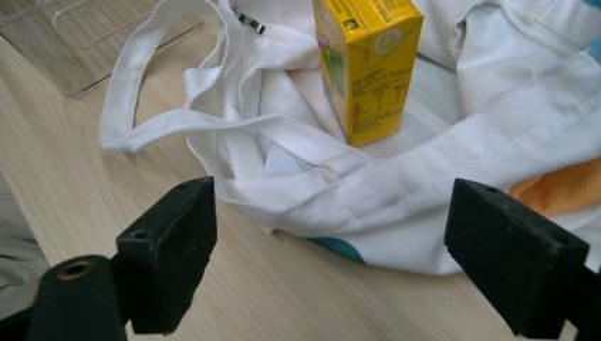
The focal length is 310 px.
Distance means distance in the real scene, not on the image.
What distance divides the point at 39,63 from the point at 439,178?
1.285 ft

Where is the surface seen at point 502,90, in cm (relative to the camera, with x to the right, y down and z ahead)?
(13.6, -5.4, 20.7)

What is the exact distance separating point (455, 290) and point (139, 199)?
0.223 metres

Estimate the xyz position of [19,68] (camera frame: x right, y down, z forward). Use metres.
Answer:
(-0.286, -0.103, 0.313)

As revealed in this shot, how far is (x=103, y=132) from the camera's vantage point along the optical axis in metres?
0.244

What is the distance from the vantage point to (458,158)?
16.6 centimetres

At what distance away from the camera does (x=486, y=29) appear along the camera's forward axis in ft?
0.745

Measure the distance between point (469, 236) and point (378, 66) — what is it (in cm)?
11.3

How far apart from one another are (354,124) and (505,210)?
142 millimetres

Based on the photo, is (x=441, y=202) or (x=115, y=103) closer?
(x=441, y=202)

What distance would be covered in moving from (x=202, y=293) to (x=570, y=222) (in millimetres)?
227

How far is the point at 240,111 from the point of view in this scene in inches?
9.27

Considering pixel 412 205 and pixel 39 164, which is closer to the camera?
pixel 412 205

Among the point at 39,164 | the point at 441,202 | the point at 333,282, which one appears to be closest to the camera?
the point at 441,202

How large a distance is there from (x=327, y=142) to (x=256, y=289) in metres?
0.103

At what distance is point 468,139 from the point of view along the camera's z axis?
16.5 centimetres

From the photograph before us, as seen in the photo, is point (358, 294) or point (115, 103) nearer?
point (358, 294)

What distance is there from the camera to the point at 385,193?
17.4 centimetres

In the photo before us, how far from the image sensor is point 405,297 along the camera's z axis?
184 millimetres

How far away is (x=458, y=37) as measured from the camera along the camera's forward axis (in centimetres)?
22.8

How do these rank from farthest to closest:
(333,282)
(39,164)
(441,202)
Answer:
(39,164) > (333,282) > (441,202)

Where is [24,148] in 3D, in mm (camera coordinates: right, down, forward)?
(-235, -19, 261)

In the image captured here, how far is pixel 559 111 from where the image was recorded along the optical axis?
5.82 inches
